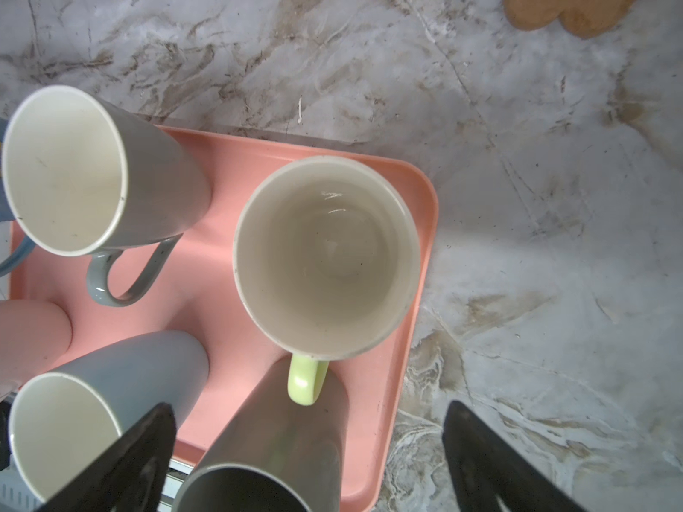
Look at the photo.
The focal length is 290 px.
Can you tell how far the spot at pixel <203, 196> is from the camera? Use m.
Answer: Roughly 0.218m.
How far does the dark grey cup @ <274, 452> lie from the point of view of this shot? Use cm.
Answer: Roughly 13.0cm.
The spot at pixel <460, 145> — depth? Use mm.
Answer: Roughly 215mm.
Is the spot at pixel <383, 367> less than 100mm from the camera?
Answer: No.
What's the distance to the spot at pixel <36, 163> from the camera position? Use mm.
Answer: Roughly 150mm.
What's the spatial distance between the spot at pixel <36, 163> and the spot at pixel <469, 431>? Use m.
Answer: Roughly 0.245m.
